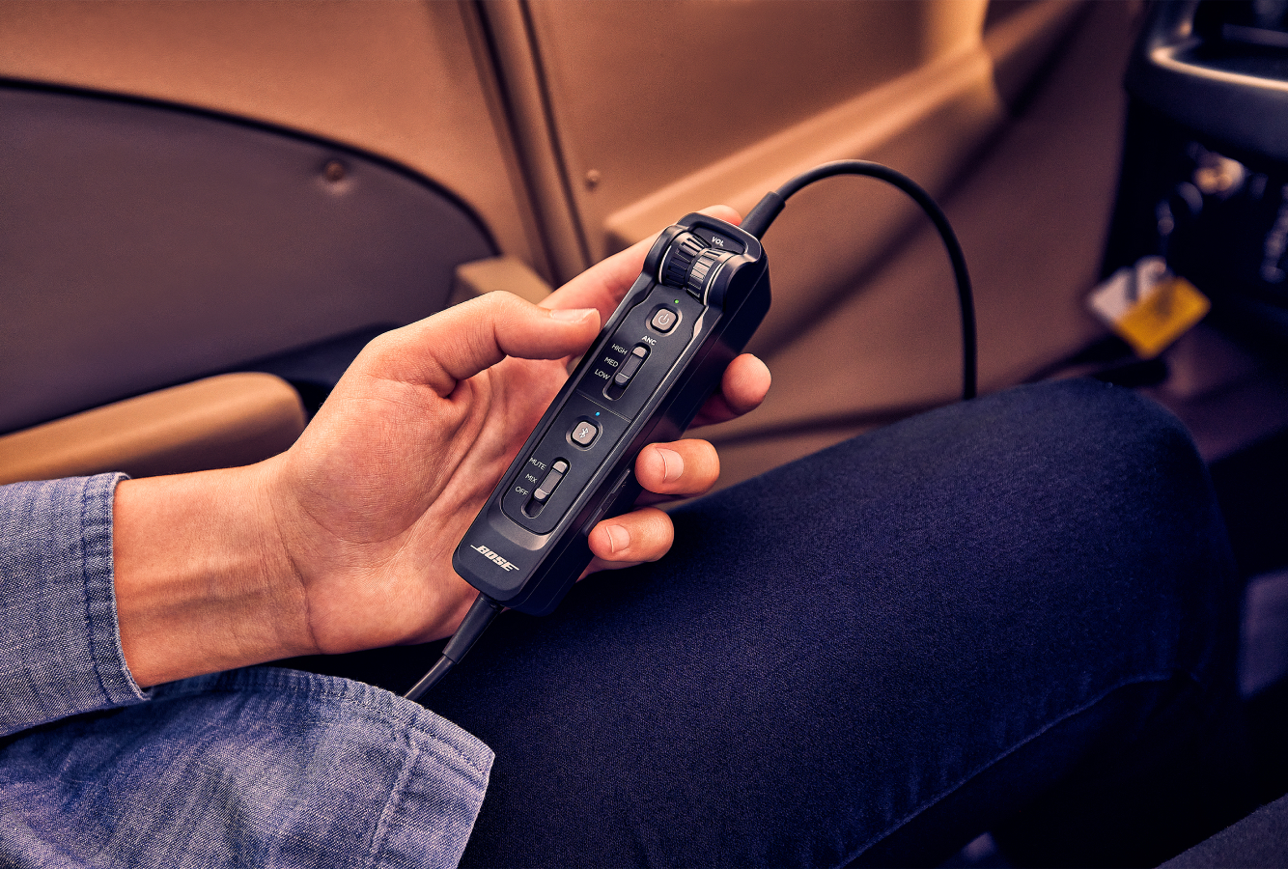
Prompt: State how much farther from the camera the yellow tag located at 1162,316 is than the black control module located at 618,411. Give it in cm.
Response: approximately 21.5cm

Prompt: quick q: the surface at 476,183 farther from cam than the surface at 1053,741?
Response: yes

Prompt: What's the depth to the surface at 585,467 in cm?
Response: approximately 27.3cm

